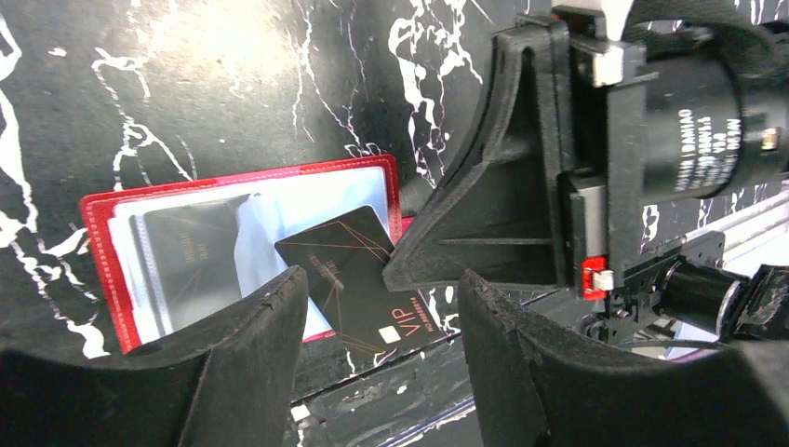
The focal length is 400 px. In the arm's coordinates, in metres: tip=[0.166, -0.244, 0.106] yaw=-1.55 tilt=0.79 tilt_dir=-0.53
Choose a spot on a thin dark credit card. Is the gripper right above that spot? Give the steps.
Thin dark credit card: at (379, 318)
Going straight down, the gripper lands at: (331, 242)
Error right in the picture ≈ 0.021 m
Error up in the picture ≈ -0.041 m
Picture right, in the arm's axes = (cos(yaw), sin(yaw)) = (cos(-1.55), sin(-1.55)) = (0.021, -1.000)
Picture up, in the arm's axes = (-sin(yaw), cos(yaw)) = (1.000, 0.021)
Move = error right × picture right + error up × picture up = 0.021 × (0.021, -1.000) + (-0.041) × (1.000, 0.021) = (-0.041, -0.022) m
New position = tip + move = (0.166, -0.244) + (-0.041, -0.022) = (0.125, -0.266) m
Length of the move = √((-0.041)² + (-0.022)²) = 0.047 m
Lined up (within 0.02 m)? 0.047 ≥ 0.02, so no
